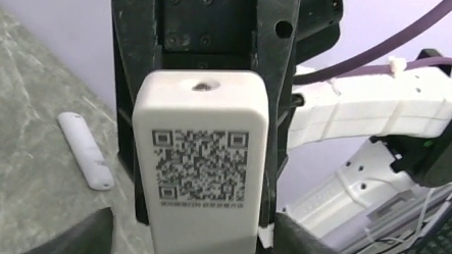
The width of the white remote control at <91, 160> is 3.7 cm.
The white remote control at <91, 160> is at a depth of 59.3 cm.
